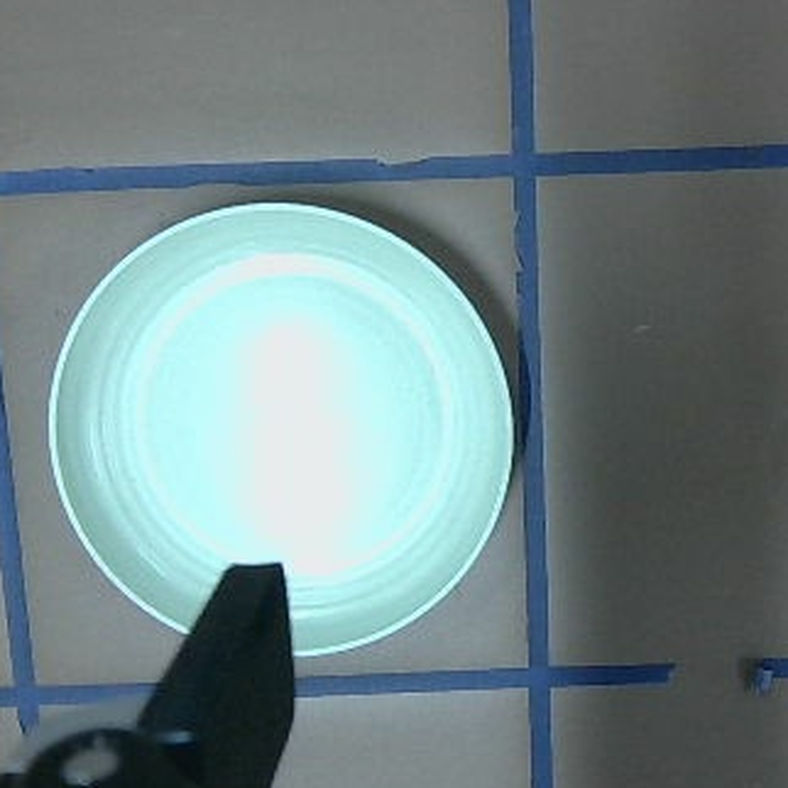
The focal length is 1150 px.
side offset from the fingertips to the plate at pixel (280, 387) (centimeters; count left as positive): +13.6
end effector approach distance the plate at pixel (280, 387) (centimeters): 33.2
